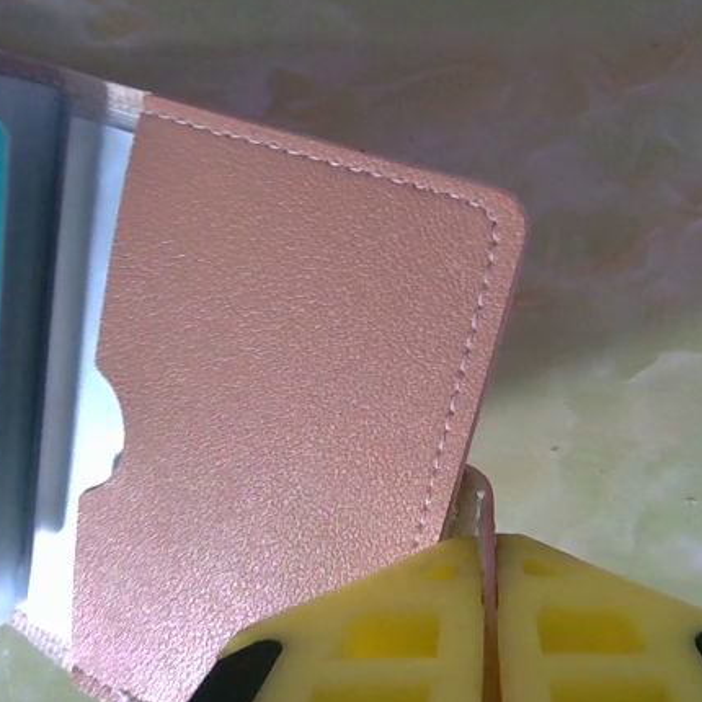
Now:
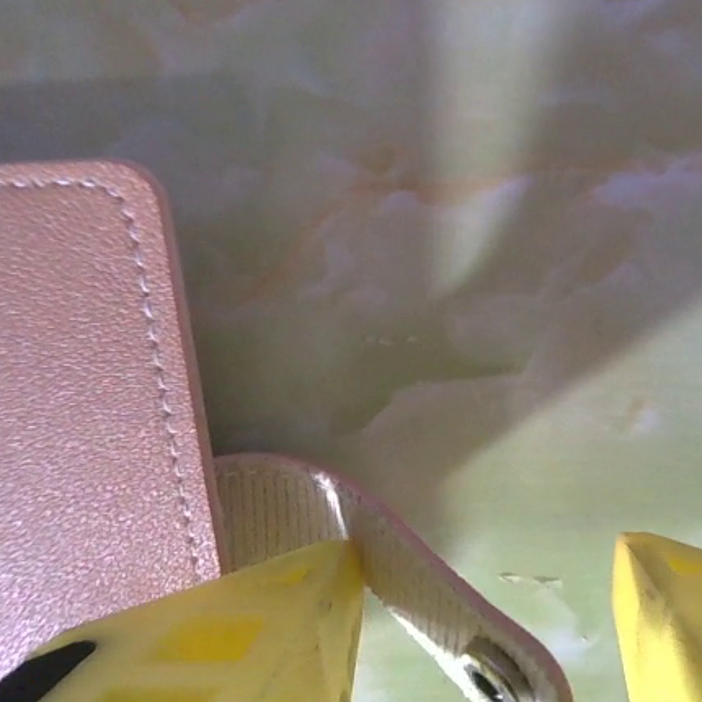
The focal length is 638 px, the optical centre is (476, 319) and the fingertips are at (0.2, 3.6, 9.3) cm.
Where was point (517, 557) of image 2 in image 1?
[700, 486]
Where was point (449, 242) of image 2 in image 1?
out of view
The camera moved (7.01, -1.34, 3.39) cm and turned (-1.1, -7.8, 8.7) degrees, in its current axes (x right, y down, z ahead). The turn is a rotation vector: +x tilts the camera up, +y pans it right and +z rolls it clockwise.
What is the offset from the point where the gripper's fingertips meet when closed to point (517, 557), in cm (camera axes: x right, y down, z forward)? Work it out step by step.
Match in image 1: (700, 486)
Lens distortion: small
Without the rotation = (700, 486) rotated by (1.1, 7.8, -8.7) degrees = (825, 438)
Disparity in x = 825 - 517 = 308 px
Pixels from centre = 825 - 476 = 349 px
Depth = (focal length · move right - pixels from centre · move ahead) / disparity = (638 · 7.01 - 349 · 3.39) / 308 = (4472.38 - 1183.11) / 308 = 3289.27 / 308 = 10.7 cm
Right of the camera = (x - centre x) · depth / focal length = (517 - 476) · 10.7 / 638 = 0.7 cm
Down from the camera = (y - centre y) · depth / focal length = (557 - 319) · 10.7 / 638 = 4.0 cm
From the fingertips = (right, down, depth) - fingertips = (0.7, 4.0, 10.7) - (0.2, 3.6, 9.3) = (0.5, 0.4, 1.4) cm
Would closing now pinch that exact spot? maybe
